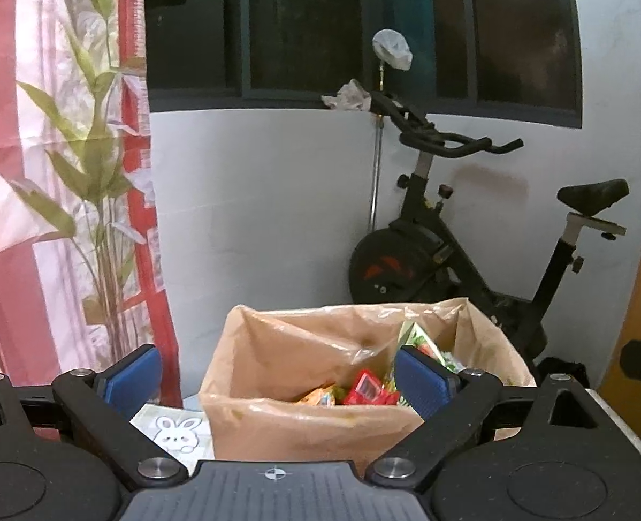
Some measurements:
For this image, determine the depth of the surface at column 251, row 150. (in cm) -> 130.7 centimetres
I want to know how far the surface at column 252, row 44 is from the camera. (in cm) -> 136.8 centimetres
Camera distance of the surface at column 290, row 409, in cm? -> 29.3 centimetres
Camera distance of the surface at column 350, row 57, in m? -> 1.722 metres
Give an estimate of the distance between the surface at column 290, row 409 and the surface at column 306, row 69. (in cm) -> 158.0 centimetres
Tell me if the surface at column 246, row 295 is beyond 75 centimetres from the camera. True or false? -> True
